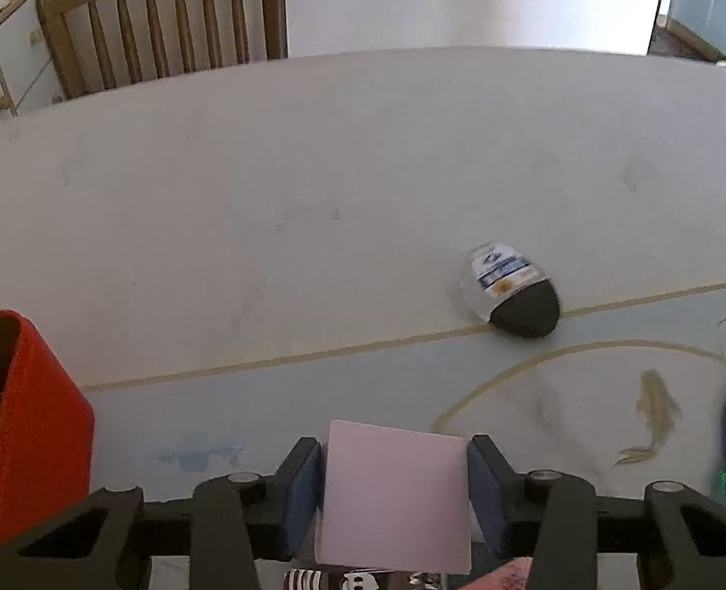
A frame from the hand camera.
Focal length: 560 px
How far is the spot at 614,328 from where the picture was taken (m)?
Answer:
0.246 metres
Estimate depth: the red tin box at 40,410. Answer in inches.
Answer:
7.0 inches
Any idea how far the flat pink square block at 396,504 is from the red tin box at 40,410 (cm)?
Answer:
13.3 centimetres
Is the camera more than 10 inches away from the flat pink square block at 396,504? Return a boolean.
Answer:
false
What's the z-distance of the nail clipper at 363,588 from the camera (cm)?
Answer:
17.1 centimetres
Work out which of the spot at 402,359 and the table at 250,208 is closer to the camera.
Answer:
the spot at 402,359
